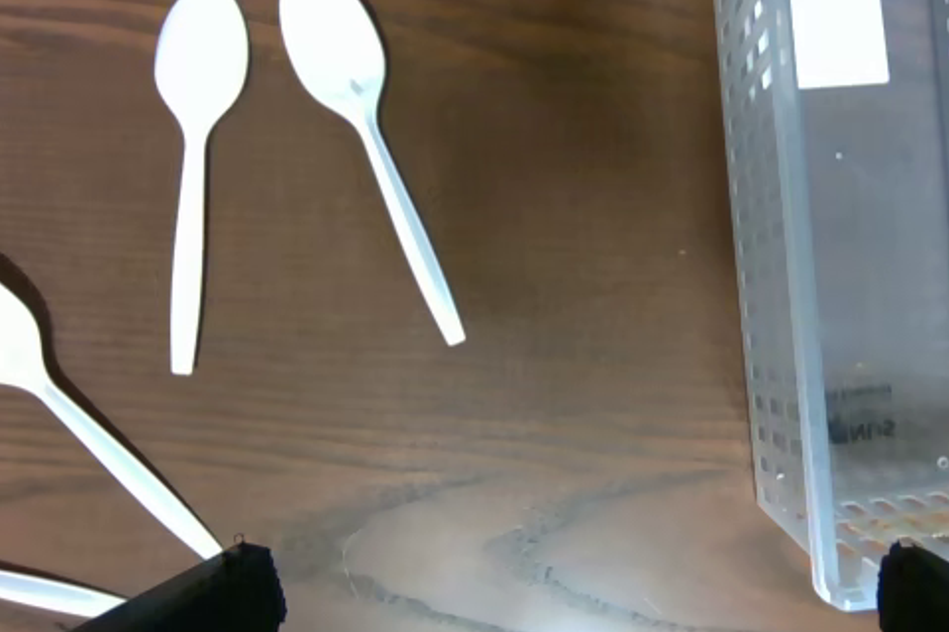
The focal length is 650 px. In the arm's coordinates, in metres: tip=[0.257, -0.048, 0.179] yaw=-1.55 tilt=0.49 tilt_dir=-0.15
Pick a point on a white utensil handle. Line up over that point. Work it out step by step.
White utensil handle: at (127, 470)
Spot straight below the gripper: (529, 439)
Gap right in the picture ≈ -0.173 m
Gap up in the picture ≈ -0.014 m
Picture right, in the arm's axes = (cos(yaw), sin(yaw)) = (cos(-1.55), sin(-1.55)) = (0.021, -1.000)
Picture up, in the arm's axes = (-sin(yaw), cos(yaw)) = (1.000, 0.021)
Move = gap right * picture right + gap up * picture up = -0.173 * (0.021, -1.000) + (-0.014) * (1.000, 0.021) = (-0.018, 0.173) m
New position = tip + move = (0.257, -0.048) + (-0.018, 0.173) = (0.239, 0.125) m
Length of the move = sqrt((-0.018)^2 + 0.173^2) = 0.174 m
Lined up already (within 0.02 m)? 0.174 >= 0.02, so no
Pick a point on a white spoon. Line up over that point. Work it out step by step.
White spoon: at (325, 24)
Spot straight below the gripper: (529, 439)
Gap right in the picture ≈ -0.091 m
Gap up in the picture ≈ 0.180 m
Picture right, in the arm's axes = (cos(yaw), sin(yaw)) = (cos(-1.55), sin(-1.55)) = (0.021, -1.000)
Picture up, in the arm's axes = (-sin(yaw), cos(yaw)) = (1.000, 0.021)
Move = gap right * picture right + gap up * picture up = -0.091 * (0.021, -1.000) + 0.180 * (1.000, 0.021) = (0.178, 0.095) m
New position = tip + move = (0.257, -0.048) + (0.178, 0.095) = (0.435, 0.047) m
Length of the move = sqrt(0.178^2 + 0.095^2) = 0.202 m
Lined up already (within 0.02 m)? 0.202 >= 0.02, so no
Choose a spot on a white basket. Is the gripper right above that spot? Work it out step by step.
White basket: at (948, 193)
Spot straight below the gripper: (529, 439)
Gap right in the picture ≈ 0.194 m
Gap up in the picture ≈ 0.116 m
Picture right, in the arm's axes = (cos(yaw), sin(yaw)) = (cos(-1.55), sin(-1.55)) = (0.021, -1.000)
Picture up, in the arm's axes = (-sin(yaw), cos(yaw)) = (1.000, 0.021)
Move = gap right * picture right + gap up * picture up = 0.194 * (0.021, -1.000) + 0.116 * (1.000, 0.021) = (0.120, -0.192) m
New position = tip + move = (0.257, -0.048) + (0.120, -0.192) = (0.377, -0.240) m
Length of the move = sqrt(0.120^2 + (-0.192)^2) = 0.226 m
Lined up (within 0.02 m)? 0.226 >= 0.02, so no
